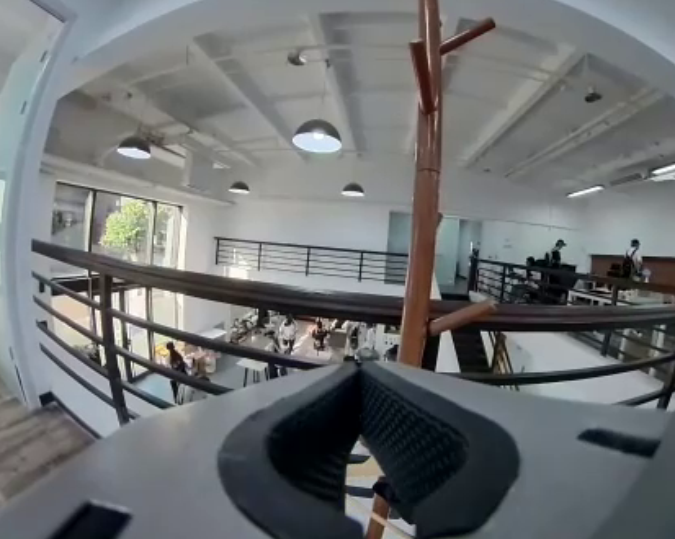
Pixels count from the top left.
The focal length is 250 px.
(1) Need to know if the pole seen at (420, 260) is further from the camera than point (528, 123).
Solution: no
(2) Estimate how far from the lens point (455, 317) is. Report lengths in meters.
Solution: 0.27 m
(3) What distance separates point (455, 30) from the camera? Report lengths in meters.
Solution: 1.97 m
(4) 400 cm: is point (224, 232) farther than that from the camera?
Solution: yes
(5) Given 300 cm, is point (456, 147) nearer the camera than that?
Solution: no
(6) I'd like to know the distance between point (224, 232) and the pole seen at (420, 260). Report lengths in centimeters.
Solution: 829 cm
